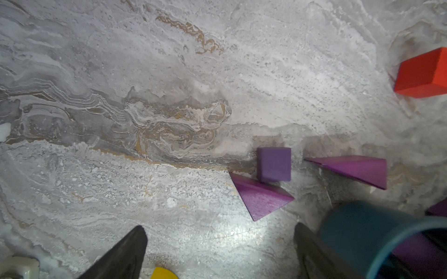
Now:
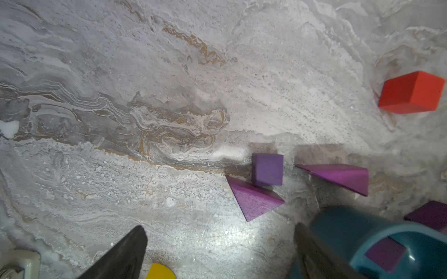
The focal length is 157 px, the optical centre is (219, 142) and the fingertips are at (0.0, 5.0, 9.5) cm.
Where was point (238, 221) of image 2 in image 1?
[244, 220]
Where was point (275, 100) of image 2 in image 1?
[279, 88]
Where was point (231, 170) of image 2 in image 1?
[235, 166]
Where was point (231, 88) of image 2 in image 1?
[232, 78]
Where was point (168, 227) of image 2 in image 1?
[170, 229]
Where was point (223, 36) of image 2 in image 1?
[221, 22]
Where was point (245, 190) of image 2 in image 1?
[250, 188]
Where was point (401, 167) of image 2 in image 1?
[421, 157]
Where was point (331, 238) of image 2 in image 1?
[347, 237]
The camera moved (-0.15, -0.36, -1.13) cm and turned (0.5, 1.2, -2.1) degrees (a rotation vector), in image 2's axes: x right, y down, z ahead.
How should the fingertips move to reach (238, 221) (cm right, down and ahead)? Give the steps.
In image 1: (244, 220)
Lens distortion: small
Corrected for the turn = (244, 220) rotated by (-0.5, -1.2, 2.1) degrees = (238, 222)
Parallax in y = 222 - 221 = 1 px, too small to triangulate
Estimated depth ≈ 17.4 cm
Right of the camera ≈ 2.1 cm
Down from the camera ≈ 8.2 cm
From the fingertips = (right, down, depth) - fingertips = (2.1, 8.2, 17.4) - (0.0, 5.0, 9.5) = (2.1, 3.2, 7.9) cm
Between the fingers? no
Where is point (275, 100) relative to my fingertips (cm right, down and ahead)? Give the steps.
In image 1: (279, 88)
Lens distortion: small
Corrected for the turn = (279, 88) rotated by (-0.5, -1.2, 2.1) degrees = (277, 92)
Parallax in y = 92 - 100 = -8 px, too small to triangulate
Estimated depth ≈ 17.0 cm
Right of the camera ≈ 6.0 cm
Down from the camera ≈ -4.3 cm
From the fingertips = (right, down, depth) - fingertips = (6.0, -4.3, 17.0) - (0.0, 5.0, 9.5) = (6.0, -9.3, 7.5) cm
Between the fingers? no
